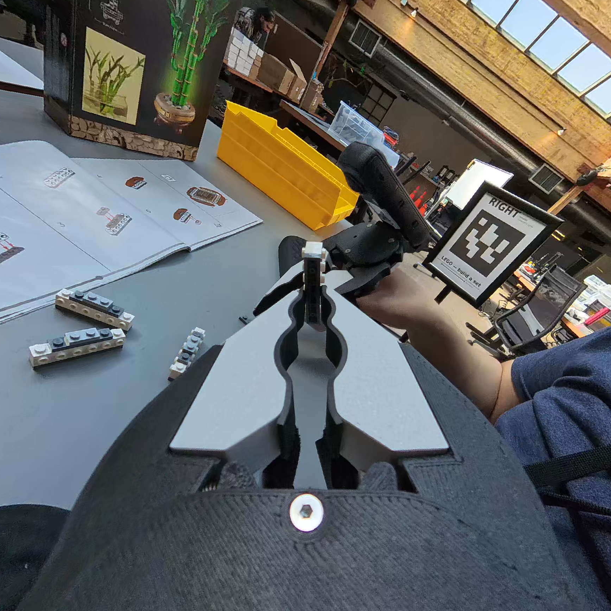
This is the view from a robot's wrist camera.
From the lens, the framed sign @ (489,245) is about 33.6 inches away.
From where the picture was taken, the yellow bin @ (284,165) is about 22.4 inches away.
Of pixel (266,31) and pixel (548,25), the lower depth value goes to pixel (266,31).
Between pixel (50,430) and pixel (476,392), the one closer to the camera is pixel (50,430).
